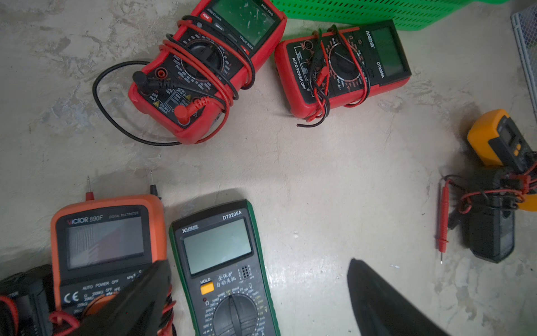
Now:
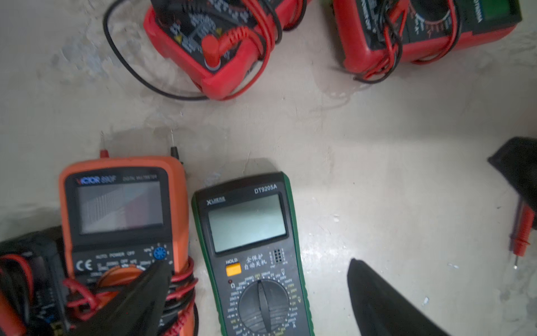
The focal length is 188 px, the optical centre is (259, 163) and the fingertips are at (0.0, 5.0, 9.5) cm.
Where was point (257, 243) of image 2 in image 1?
[227, 263]
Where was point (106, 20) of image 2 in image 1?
[96, 87]
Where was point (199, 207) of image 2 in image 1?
[175, 235]
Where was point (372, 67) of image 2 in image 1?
[311, 115]
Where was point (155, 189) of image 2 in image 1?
[137, 223]
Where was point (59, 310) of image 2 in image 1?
out of view
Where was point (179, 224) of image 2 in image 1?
[158, 252]
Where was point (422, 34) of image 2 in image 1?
[343, 89]
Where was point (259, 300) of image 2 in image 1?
[231, 314]
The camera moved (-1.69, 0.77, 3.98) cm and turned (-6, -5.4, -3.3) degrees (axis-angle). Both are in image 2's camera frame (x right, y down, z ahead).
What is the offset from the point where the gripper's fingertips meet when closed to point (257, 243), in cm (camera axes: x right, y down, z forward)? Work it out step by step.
Same point in image 1: (227, 263)
Lens distortion: small
Without the rotation = (227, 263) rotated by (6, 5.4, 3.3) degrees = (241, 237)
Shift in x = 241 − 257 = -16 px
Pixels from centre = 241 − 259 = -18 px
Depth = (focal length × move right − pixels from centre × move ahead) / shift = (188 × (-1.69) − (-18) × 3.98) / (-16) = (-317.72 − (-71.64)) / (-16) = -246.08 / (-16) = 15.4 cm
Right of the camera ≈ -0.2 cm
Down from the camera ≈ 6.2 cm
From the fingertips = (right, down, depth) − fingertips = (-0.2, 6.2, 15.4) − (0.0, 5.0, 9.5) = (-0.2, 1.2, 5.9) cm
Between the fingers? no
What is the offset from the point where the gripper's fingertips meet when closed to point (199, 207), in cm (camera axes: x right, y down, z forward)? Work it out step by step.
Same point in image 1: (175, 235)
Lens distortion: small
Without the rotation = (175, 235) rotated by (6, 5.4, 3.3) degrees = (195, 207)
Shift in x = 195 − 199 = -4 px, too small to triangulate
Depth ≈ 15.2 cm
Right of the camera ≈ -4.9 cm
Down from the camera ≈ 3.3 cm
From the fingertips = (right, down, depth) − fingertips = (-4.9, 3.3, 15.2) − (0.0, 5.0, 9.5) = (-4.9, -1.7, 5.7) cm
Between the fingers? no
